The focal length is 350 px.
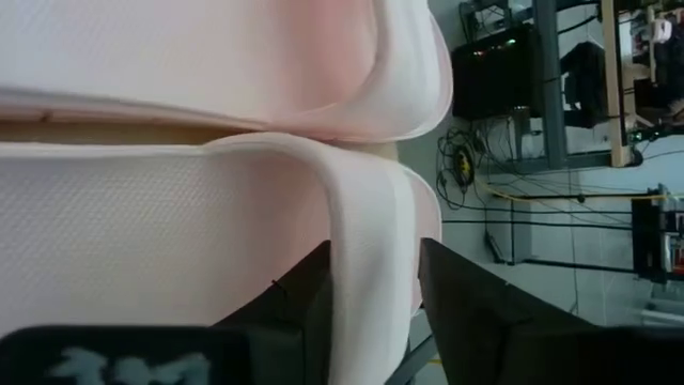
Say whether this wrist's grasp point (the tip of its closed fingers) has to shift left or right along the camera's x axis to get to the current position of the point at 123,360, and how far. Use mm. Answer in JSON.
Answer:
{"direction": "left", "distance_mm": 33}

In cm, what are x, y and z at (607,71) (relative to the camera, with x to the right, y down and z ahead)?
(146.3, -68.4, 189.0)

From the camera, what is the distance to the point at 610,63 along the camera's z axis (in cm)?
187.4

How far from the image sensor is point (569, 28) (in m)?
2.429

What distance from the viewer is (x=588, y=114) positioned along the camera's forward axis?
2318 millimetres

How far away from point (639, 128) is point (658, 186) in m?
0.382

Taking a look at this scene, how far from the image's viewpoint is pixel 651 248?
6.814ft

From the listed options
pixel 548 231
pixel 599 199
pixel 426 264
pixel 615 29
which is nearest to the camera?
pixel 426 264

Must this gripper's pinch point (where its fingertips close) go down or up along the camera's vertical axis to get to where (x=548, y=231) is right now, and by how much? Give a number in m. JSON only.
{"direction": "down", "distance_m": 0.306}

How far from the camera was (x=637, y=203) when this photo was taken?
211.3 cm

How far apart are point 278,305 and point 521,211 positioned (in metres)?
3.010

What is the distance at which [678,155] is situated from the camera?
2.197m

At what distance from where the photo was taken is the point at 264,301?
6.6 cm

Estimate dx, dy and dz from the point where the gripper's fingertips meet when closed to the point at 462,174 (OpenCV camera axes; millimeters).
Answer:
(792, -152, 2223)

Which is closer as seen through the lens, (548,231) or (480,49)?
(480,49)

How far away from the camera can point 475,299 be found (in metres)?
0.068

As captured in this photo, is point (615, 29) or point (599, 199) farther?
point (599, 199)

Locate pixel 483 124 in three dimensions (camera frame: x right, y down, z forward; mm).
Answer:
(979, -489, 2403)

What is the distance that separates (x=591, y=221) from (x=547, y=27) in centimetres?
139.4

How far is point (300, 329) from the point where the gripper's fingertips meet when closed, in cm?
5.6

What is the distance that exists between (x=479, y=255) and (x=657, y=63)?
5.106 feet

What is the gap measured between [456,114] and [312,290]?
8.014ft

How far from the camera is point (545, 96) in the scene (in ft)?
6.810

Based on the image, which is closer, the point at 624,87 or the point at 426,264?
the point at 426,264

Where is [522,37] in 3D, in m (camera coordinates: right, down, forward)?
(1.068, -0.936, 2.045)

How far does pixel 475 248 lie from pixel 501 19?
5.224 feet

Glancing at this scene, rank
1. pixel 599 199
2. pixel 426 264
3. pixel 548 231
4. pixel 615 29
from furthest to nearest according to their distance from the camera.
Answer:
pixel 548 231, pixel 599 199, pixel 615 29, pixel 426 264
